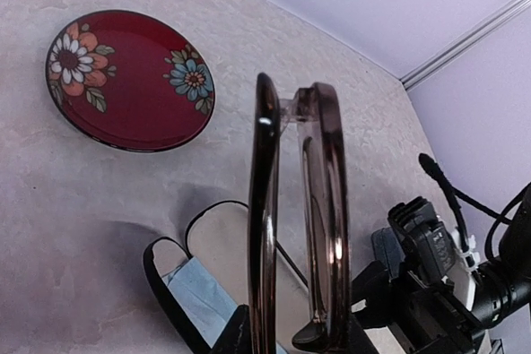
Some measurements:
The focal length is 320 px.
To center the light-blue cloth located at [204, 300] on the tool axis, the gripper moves 6.1 centimeters to the left and 9.5 centimeters down.
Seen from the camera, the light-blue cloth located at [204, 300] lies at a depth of 20.7 centimeters.
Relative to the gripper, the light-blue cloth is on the left.
